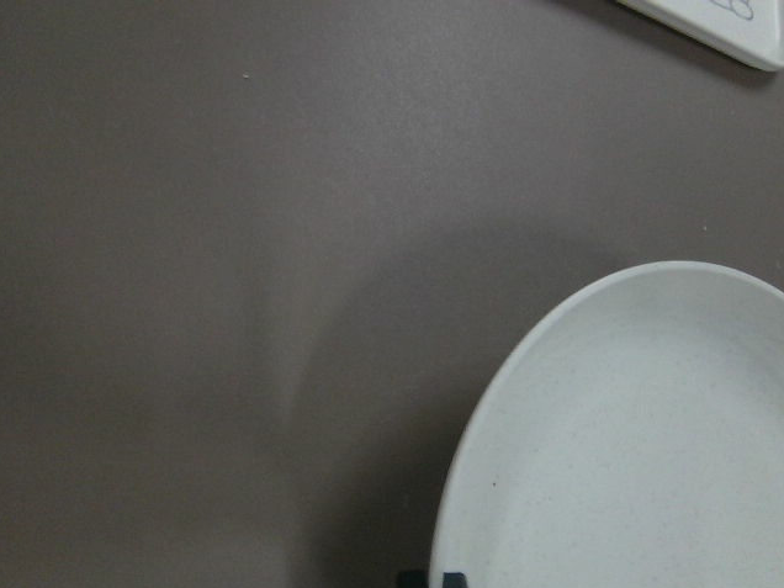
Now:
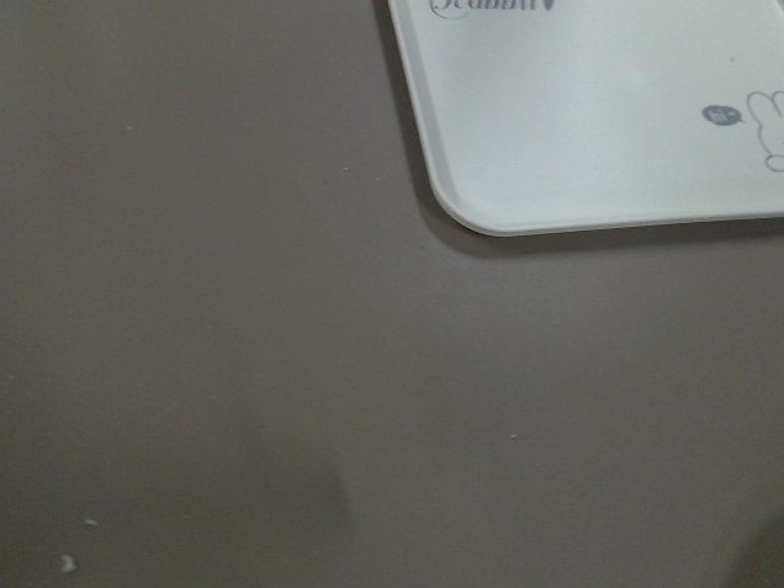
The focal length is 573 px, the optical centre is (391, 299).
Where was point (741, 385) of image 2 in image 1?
[539, 151]
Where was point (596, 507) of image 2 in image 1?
[315, 187]
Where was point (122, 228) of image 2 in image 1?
out of view
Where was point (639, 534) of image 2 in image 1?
[353, 233]
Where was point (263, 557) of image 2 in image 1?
out of view
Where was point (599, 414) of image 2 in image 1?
[366, 104]
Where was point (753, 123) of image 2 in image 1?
out of view
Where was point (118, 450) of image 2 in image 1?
out of view
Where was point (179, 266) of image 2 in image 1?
out of view
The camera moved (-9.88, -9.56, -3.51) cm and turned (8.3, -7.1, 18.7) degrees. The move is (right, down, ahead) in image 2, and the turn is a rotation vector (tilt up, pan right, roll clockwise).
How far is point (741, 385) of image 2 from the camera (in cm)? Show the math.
Same point in image 1: (539, 151)
Lens distortion: small
With the camera's turn undone = (539, 151) rotated by (-8.3, 7.1, -18.7) degrees = (567, 181)
Parallax in y = 181 - 385 = -204 px
Pixels from centre = 181 - 299 = -118 px
Depth = (focal length · move down - pixels from centre · move ahead) / parallax = (573 · (-9.56) - (-118) · (-3.51)) / (-204) = (-5477.88 - 414.18) / (-204) = -5892.06 / (-204) = 28.9 cm
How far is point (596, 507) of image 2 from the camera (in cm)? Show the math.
Same point in image 1: (315, 187)
Lens distortion: small
With the camera's turn undone = (315, 187) rotated by (-8.3, 7.1, -18.7) degrees = (368, 289)
Parallax in x = 368 - 596 = -228 px
Pixels from centre = 368 - 391 = -23 px
Depth = (focal length · move right - pixels from centre · move ahead) / parallax = (573 · (-9.88) - (-23) · (-3.51)) / (-228) = (-5661.24 - 80.73) / (-228) = -5741.97 / (-228) = 25.2 cm
